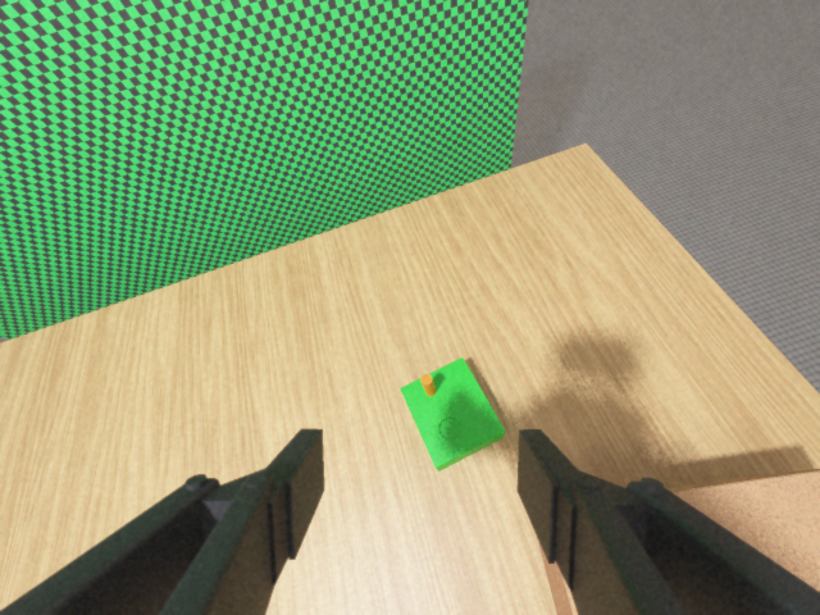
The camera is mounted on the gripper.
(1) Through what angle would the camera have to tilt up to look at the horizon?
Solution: 60°
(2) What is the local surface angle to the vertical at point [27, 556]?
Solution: 90°
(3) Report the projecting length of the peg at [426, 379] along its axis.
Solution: 3 cm
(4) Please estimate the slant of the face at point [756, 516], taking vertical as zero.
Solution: 90°
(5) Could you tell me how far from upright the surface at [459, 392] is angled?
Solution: 90°
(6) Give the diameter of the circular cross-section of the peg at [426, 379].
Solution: 1 cm
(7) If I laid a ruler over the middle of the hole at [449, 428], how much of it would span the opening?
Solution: 2 cm
